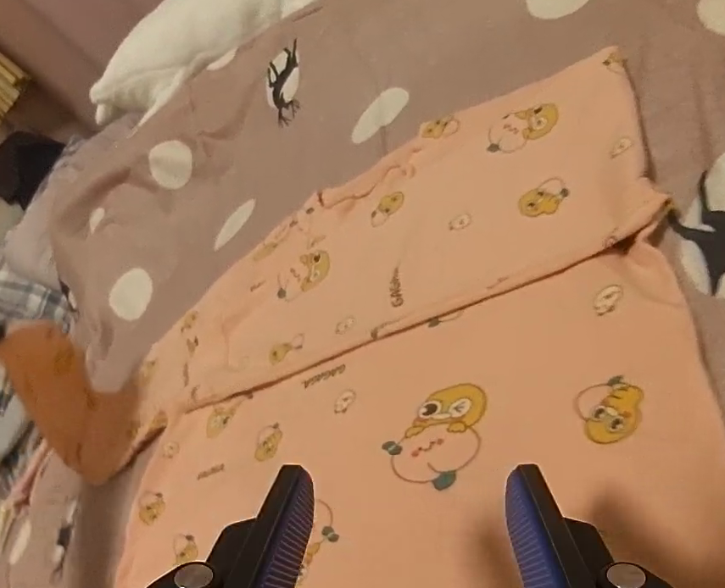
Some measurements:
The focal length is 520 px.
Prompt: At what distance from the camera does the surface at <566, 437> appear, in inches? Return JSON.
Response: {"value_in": 6.2}

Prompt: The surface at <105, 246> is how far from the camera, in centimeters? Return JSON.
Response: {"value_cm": 67.9}

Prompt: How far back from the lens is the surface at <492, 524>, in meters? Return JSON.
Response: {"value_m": 0.155}

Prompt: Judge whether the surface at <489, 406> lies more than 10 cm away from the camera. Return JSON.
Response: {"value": true}

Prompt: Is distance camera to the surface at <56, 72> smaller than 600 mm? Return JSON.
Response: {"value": false}

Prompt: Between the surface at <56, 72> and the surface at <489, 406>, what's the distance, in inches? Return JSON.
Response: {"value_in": 71.1}

